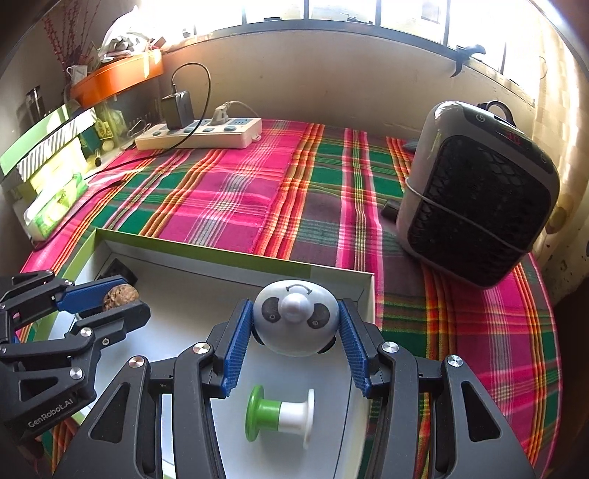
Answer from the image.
Q: To crop the green-and-white spool out of the photo while keeping the white panda-faced toy, which edge should you trim from: top or bottom?
A: bottom
Q: Suppose the image is rotated 180 degrees. Which of the white panda-faced toy or the green-and-white spool would end up nearer the top edge?
A: the green-and-white spool
